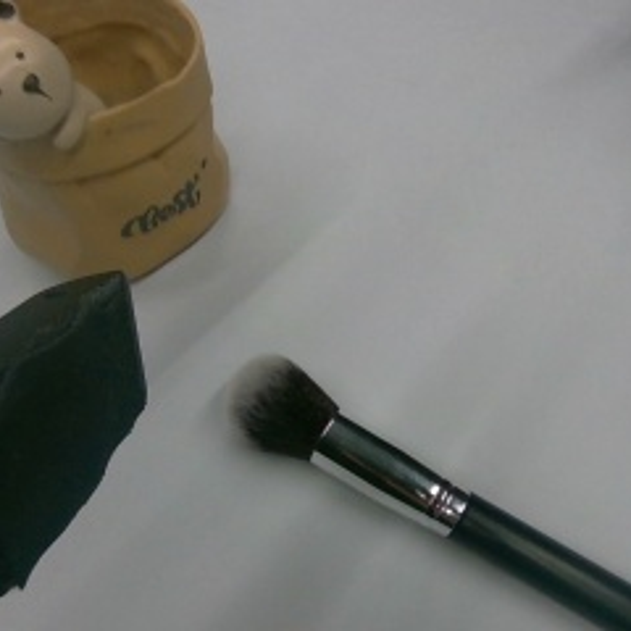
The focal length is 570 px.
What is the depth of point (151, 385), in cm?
20.3
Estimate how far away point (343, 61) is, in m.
0.299
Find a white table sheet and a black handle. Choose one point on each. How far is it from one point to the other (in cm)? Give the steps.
White table sheet: pixel (524, 164), depth ≈ 27.8 cm
Black handle: pixel (556, 571), depth ≈ 17.7 cm
Difference across the image ≈ 15.4 cm
Depth difference = 27.8 - 17.7 = 10.1 cm
Total distance = √(difference across the image² + depth difference²) = √(15.4² + 10.1²) = 18.4 cm
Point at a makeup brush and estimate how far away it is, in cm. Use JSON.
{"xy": [280, 408], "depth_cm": 18.3}
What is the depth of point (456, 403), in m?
0.214
